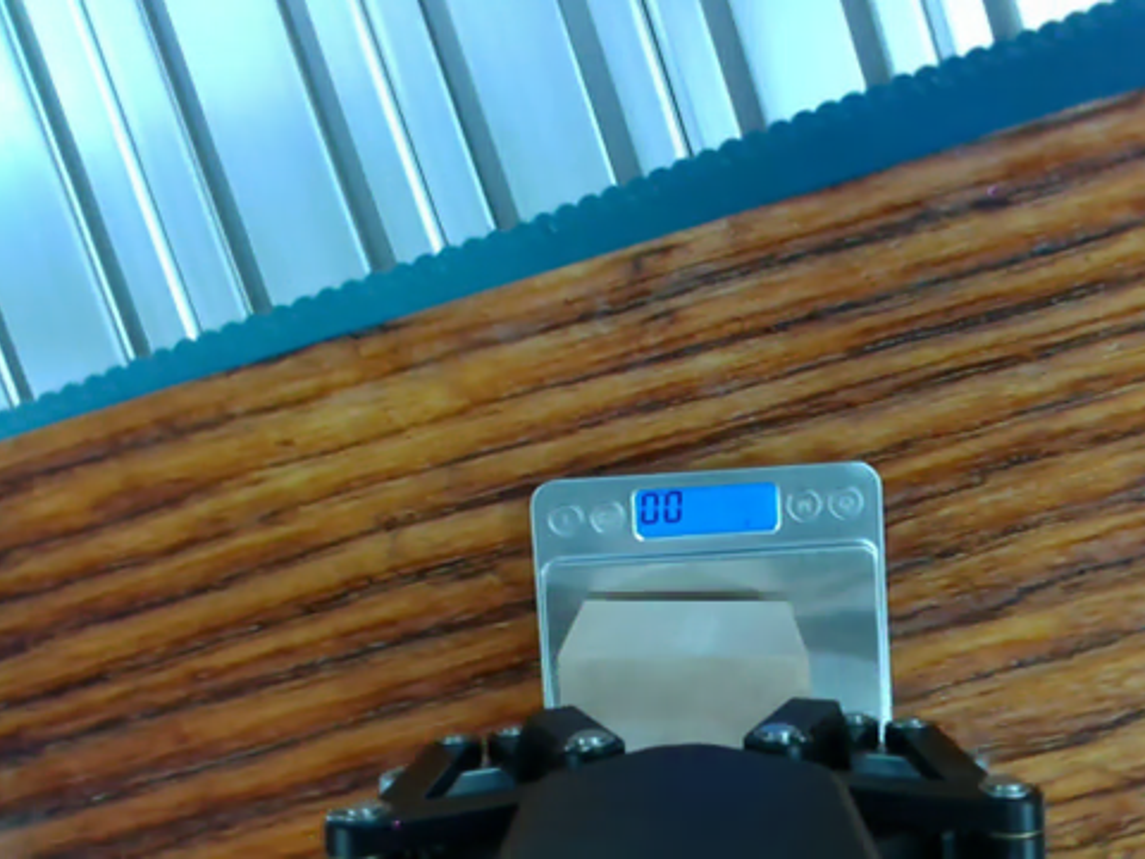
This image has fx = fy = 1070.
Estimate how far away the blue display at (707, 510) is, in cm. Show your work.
Actual size: about 4.3 cm
Opposite edges: (636, 514), (779, 507)
Size in the image = sqrt((779 - 636)^2 + (514 - 507)^2) = 143 px
Distance from the camera = focal length * actual size / size in the image = 1070 * 4.3 / 143 = 32.2 cm
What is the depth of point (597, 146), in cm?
32.6
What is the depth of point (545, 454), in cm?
33.2
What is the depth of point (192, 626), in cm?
33.7
